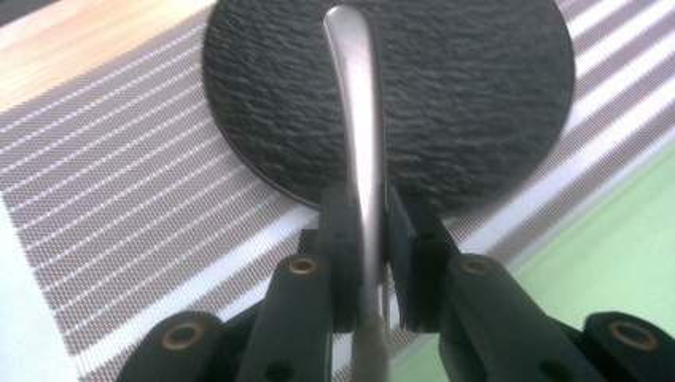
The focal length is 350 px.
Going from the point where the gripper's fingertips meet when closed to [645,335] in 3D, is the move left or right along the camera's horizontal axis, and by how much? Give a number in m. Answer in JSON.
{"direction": "right", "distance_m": 0.039}

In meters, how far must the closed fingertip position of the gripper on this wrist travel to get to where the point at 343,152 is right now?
0.074

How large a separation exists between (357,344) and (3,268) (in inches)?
7.79

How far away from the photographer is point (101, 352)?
163mm

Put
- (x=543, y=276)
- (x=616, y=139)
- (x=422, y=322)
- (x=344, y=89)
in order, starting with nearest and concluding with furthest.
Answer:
1. (x=422, y=322)
2. (x=344, y=89)
3. (x=543, y=276)
4. (x=616, y=139)

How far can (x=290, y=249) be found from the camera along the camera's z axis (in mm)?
179

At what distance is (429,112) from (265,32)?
0.108 m

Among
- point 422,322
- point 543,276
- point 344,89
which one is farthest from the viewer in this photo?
point 543,276

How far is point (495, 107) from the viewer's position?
0.191 metres

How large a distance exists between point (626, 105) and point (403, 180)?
5.90 inches

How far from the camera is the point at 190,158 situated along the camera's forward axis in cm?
19.6

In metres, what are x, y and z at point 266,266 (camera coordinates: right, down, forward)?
(-0.036, 0.038, 0.177)

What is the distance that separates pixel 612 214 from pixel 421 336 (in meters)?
0.124

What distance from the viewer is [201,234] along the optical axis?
181 mm

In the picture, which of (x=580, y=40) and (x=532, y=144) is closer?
(x=532, y=144)

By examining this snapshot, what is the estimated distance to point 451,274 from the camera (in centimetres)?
6.8

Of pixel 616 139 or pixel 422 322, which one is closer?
pixel 422 322

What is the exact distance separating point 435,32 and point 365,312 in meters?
0.181

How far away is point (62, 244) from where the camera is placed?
0.591 feet

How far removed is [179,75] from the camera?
0.702ft

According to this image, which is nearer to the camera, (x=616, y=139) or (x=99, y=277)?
(x=99, y=277)

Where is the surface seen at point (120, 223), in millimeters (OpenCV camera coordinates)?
(-116, 17, 184)

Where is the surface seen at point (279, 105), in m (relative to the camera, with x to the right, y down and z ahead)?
(-0.032, -0.047, 0.191)

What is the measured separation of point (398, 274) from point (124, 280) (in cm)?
15.5

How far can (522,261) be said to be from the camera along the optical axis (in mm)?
172

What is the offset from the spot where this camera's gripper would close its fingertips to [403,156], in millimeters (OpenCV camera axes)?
(25, -26, 69)

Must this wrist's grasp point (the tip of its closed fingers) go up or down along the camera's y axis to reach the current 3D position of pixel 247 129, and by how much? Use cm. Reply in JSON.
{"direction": "up", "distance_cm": 3.9}
